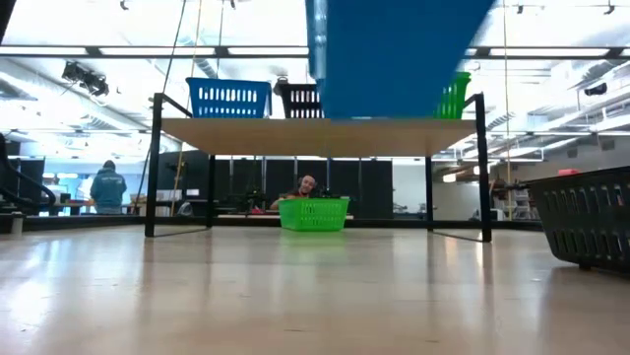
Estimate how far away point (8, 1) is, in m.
0.333
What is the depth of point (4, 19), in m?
0.339
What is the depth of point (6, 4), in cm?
33.3
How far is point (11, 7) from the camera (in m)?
0.337
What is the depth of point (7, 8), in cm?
33.5
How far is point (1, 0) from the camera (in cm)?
32.9
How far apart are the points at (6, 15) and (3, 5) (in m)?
0.010
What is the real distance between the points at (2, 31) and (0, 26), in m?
0.005
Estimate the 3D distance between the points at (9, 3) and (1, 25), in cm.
2.5
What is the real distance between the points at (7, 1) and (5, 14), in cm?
1.4
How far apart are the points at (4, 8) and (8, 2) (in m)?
0.008
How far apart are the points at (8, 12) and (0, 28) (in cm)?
1.9
